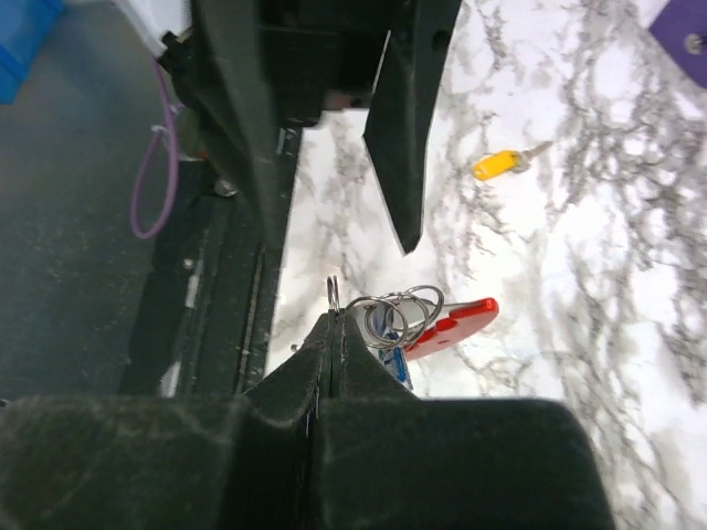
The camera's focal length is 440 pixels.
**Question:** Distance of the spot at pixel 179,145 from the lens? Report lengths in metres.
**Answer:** About 0.540 meters from the camera.

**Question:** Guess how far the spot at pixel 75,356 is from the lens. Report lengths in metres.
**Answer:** Roughly 0.462 meters.

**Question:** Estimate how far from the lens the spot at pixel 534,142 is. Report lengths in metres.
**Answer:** The depth is 0.462 meters.

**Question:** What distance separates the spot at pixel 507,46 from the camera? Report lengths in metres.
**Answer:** About 0.512 meters from the camera.

